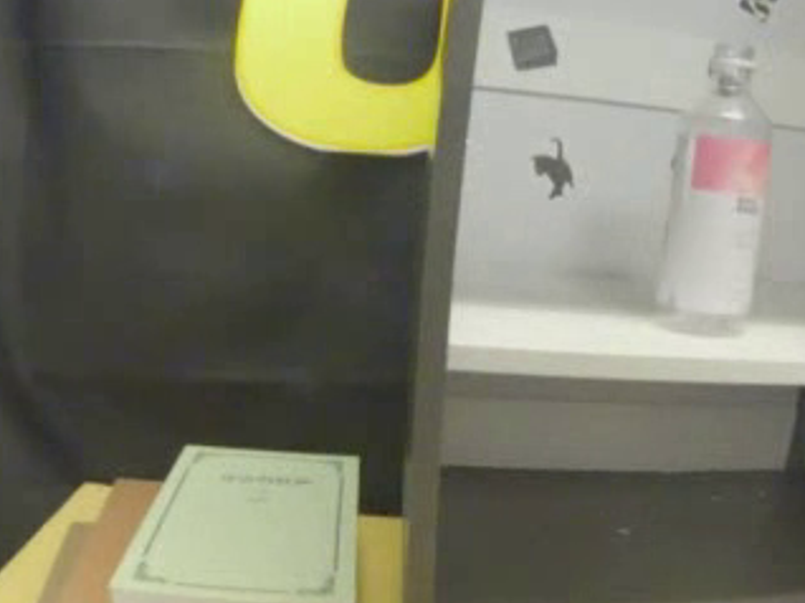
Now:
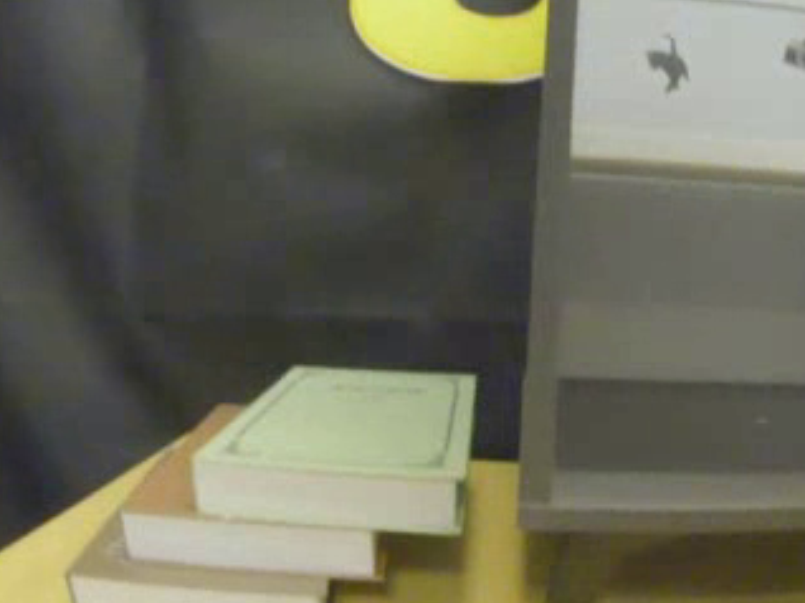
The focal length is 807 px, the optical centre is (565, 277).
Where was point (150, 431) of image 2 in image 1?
[51, 483]
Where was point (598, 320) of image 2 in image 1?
[477, 411]
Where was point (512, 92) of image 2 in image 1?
[398, 164]
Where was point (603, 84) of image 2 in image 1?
[488, 200]
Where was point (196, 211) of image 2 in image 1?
[82, 274]
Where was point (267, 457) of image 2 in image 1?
[175, 584]
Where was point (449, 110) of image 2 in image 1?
[334, 177]
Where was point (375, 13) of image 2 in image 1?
[261, 77]
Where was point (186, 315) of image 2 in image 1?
[77, 374]
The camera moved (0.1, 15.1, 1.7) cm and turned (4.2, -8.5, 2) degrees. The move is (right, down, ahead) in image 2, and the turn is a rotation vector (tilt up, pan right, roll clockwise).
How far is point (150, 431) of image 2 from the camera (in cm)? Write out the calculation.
Match in image 1: (51, 483)
Lens distortion: too large to triangulate
Depth by eye ≈ 83.9 cm
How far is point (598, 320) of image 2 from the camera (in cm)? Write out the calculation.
Match in image 1: (477, 411)
Lens distortion: too large to triangulate
Depth by eye ≈ 66.5 cm
